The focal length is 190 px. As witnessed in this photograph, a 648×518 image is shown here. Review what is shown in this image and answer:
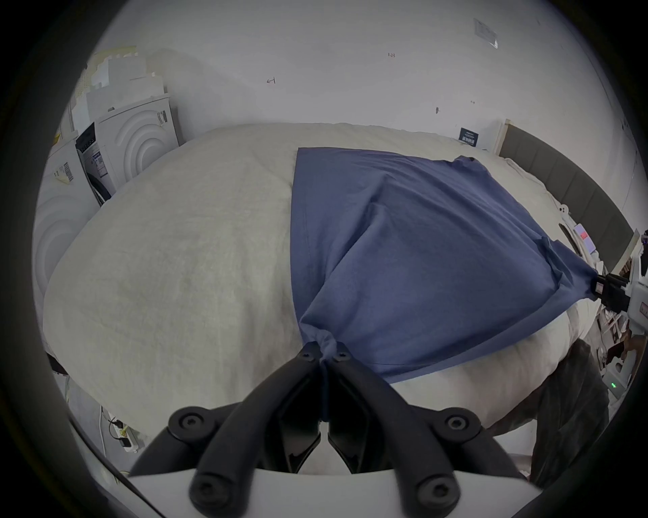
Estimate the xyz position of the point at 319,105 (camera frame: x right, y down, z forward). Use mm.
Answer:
(-26, -843, 827)

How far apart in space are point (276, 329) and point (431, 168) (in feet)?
1.47

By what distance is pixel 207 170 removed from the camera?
37.0cm

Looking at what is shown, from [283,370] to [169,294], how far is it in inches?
6.90

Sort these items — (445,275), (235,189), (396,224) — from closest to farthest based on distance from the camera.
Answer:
(445,275) → (396,224) → (235,189)

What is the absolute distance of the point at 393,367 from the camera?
0.434 ft

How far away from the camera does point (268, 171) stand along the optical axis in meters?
0.34

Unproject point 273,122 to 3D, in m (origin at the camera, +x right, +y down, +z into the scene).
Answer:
(-0.291, -0.780, 0.882)

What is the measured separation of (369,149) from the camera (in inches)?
18.10

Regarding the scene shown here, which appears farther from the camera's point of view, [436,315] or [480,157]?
[480,157]

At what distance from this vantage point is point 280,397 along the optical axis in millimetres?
58

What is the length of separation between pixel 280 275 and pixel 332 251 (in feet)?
0.19

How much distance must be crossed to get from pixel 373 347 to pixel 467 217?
0.879ft

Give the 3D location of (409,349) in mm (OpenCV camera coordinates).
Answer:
(72, 75, 141)

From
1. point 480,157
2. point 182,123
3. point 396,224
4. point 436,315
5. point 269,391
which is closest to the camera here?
point 269,391

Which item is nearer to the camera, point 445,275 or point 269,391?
point 269,391

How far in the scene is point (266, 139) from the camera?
0.53 meters

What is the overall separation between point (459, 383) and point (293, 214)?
265mm

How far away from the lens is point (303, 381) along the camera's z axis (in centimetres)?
7.1

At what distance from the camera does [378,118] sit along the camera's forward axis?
2.877ft

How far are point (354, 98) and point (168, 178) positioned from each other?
3.205 feet

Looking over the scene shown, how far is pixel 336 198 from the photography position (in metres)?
0.26
